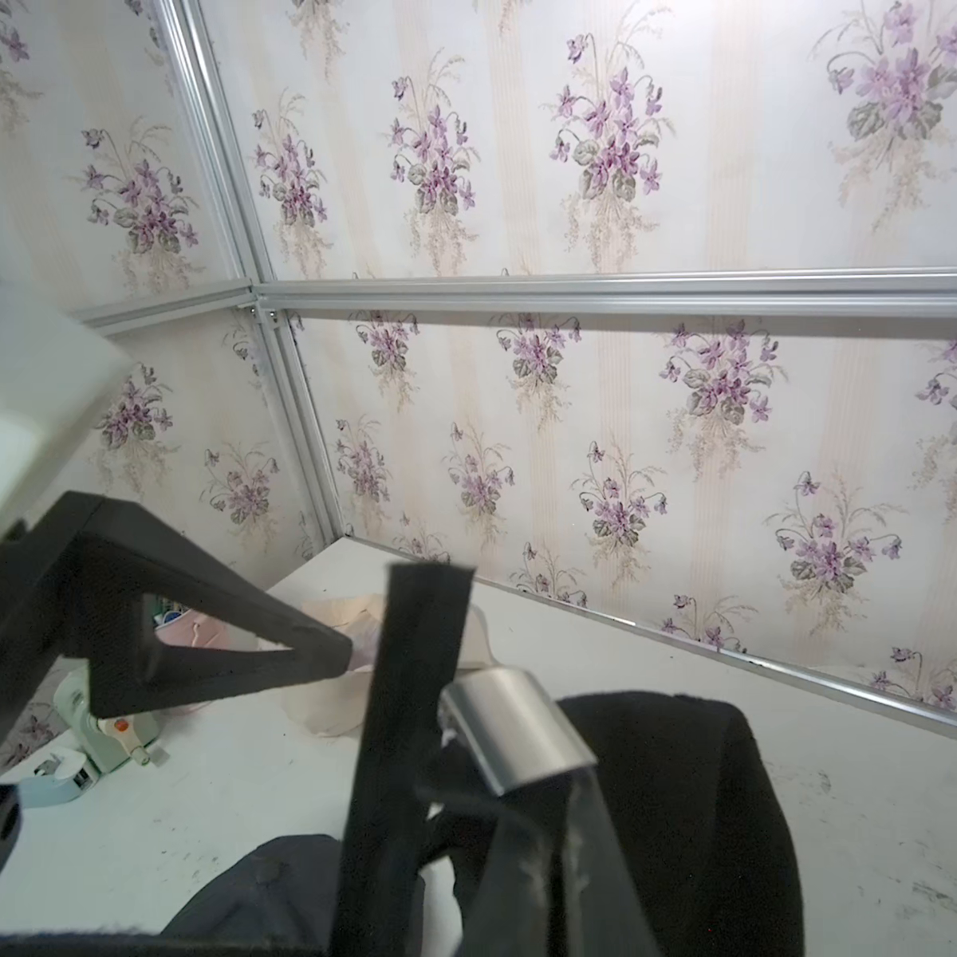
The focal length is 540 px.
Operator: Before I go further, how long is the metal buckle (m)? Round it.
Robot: 0.02 m
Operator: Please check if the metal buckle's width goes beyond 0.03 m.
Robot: no
